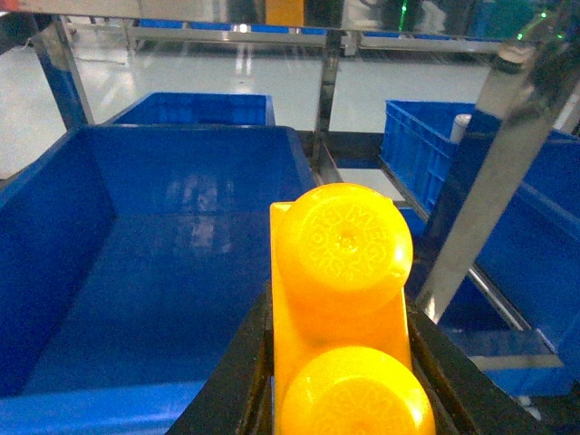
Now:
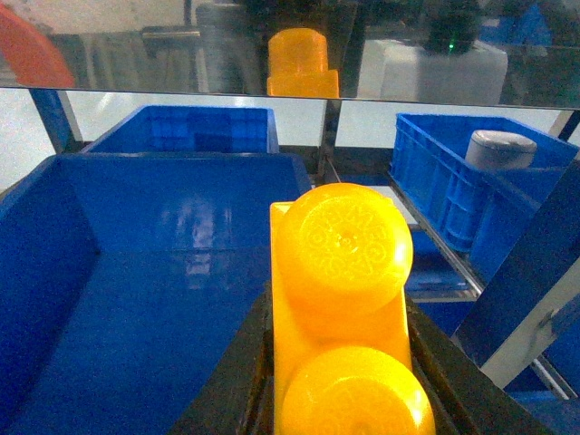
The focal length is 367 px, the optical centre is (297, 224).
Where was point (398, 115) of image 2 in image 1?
[387, 101]
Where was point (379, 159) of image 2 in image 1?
[370, 143]
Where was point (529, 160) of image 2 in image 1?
hidden
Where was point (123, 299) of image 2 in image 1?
[137, 253]
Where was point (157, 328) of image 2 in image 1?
[167, 275]
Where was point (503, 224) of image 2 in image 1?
hidden
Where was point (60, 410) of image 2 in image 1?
[88, 334]
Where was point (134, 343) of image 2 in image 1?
[148, 286]
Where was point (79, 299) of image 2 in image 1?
[98, 253]
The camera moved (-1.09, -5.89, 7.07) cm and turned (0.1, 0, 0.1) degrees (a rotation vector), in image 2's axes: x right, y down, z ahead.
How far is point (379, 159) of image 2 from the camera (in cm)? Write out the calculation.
In image 1: (370, 143)
Lens distortion: small
Corrected for the turn = (370, 143) rotated by (-0.1, 0, -0.1) degrees = (370, 144)
Shift in y = 144 - 159 = -15 px
Pixels from centre = 144 - 224 = -80 px
Depth = (focal length · move down - pixels from centre · move ahead) / shift = (367 · (-5.89) - (-80) · 7.07) / (-15) = (-2161.63 - (-565.6)) / (-15) = -1596.03 / (-15) = 106.4 cm
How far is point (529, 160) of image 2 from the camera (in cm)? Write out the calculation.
In image 1: hidden, so can't triangulate
Depth ≈ 84.0 cm
